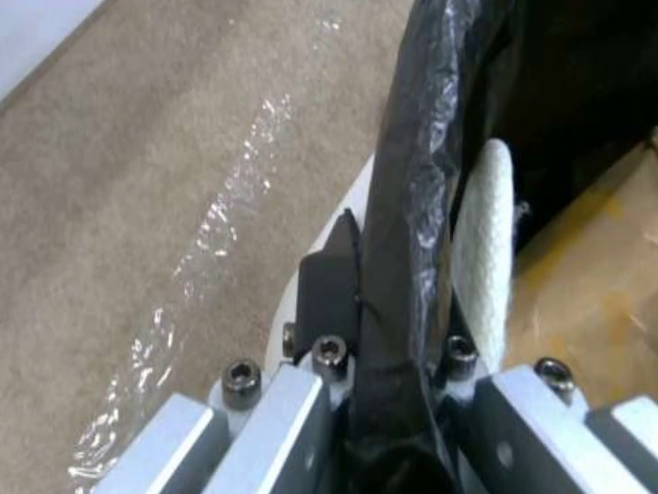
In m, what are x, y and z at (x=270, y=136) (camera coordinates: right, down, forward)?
(-0.075, -0.105, 0.564)

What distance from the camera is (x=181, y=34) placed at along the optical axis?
0.581 m

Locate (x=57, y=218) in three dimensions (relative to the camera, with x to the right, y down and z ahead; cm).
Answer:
(-28.4, -2.3, 45.9)

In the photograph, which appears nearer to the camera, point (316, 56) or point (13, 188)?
point (13, 188)

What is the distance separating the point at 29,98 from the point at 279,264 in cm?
31.6

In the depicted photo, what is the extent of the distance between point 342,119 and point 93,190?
0.315 meters

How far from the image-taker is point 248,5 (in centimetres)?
62.9

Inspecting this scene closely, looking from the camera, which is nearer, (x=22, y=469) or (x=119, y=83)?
(x=22, y=469)

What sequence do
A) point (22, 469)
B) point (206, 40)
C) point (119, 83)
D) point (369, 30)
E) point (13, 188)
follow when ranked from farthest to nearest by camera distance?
point (369, 30) → point (206, 40) → point (119, 83) → point (13, 188) → point (22, 469)

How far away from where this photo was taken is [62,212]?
0.462 meters

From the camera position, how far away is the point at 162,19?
0.581 metres

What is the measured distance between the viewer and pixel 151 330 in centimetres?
44.7

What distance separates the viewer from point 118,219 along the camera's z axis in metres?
0.477

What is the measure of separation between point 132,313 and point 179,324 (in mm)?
46

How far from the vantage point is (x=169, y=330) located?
45.2cm

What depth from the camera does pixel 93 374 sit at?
1.374 feet

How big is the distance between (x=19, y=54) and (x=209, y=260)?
0.257 meters

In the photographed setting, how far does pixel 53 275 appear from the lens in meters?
0.439

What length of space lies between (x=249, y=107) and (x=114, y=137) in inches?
6.40

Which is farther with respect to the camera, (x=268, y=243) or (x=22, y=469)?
(x=268, y=243)

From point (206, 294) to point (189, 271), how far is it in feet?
0.090

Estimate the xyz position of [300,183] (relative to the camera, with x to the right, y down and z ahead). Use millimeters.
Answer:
(-35, -59, 553)

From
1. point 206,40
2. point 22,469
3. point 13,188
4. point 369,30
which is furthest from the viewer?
point 369,30
